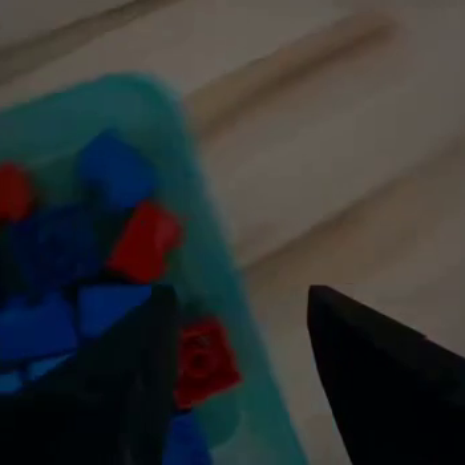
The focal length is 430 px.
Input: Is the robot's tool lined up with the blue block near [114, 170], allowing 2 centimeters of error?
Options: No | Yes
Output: No
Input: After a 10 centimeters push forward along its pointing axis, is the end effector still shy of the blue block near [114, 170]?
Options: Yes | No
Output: No
